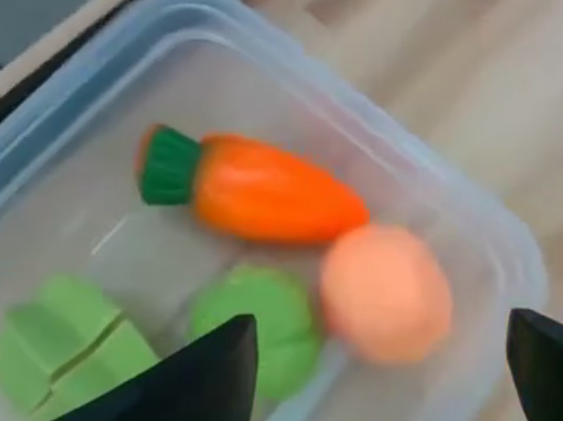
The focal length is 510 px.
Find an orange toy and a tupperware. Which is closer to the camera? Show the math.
Orange toy: at (263, 195), depth: about 18.9 cm
Tupperware: at (33, 214), depth: about 22.2 cm
Depths: 18.9 < 22.2
Answer: orange toy
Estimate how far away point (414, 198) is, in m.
0.23
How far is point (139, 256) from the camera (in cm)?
22.1
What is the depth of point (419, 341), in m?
0.18
